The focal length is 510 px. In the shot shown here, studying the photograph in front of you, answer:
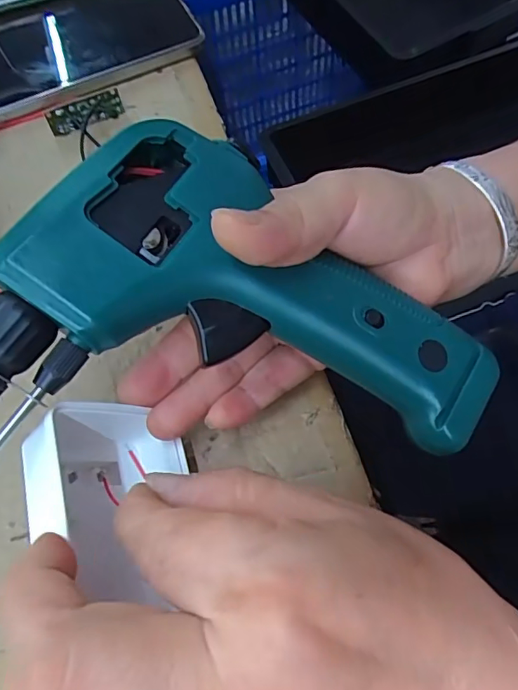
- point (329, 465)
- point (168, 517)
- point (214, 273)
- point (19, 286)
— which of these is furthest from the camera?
point (329, 465)

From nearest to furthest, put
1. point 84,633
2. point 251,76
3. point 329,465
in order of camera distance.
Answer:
point 84,633 < point 329,465 < point 251,76

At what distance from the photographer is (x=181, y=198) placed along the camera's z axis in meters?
0.174

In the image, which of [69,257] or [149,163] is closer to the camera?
[69,257]

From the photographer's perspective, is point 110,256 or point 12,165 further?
point 12,165

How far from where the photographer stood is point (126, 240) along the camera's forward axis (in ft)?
0.560

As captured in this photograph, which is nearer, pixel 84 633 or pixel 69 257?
pixel 84 633

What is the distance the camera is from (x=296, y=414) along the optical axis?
0.220 metres

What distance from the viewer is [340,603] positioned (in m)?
0.110

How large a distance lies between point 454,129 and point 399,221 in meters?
0.767

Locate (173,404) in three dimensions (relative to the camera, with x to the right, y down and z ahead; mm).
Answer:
(-33, 23, 198)

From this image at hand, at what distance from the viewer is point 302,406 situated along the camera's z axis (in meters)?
0.221

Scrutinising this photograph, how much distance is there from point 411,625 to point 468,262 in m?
0.150

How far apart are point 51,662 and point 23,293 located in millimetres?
103

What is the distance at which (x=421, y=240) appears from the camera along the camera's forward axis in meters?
0.197

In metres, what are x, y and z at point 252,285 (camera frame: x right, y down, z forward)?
(-0.002, -0.021, 0.181)

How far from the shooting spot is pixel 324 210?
6.72 inches

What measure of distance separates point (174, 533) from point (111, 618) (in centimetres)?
2.2

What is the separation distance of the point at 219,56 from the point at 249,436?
1.171 metres

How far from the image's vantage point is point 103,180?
171 mm

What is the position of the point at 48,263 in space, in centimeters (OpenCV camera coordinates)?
(-6.7, -2.6, 16.1)

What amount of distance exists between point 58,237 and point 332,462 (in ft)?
0.440

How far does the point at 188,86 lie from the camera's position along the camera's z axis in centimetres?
31.8
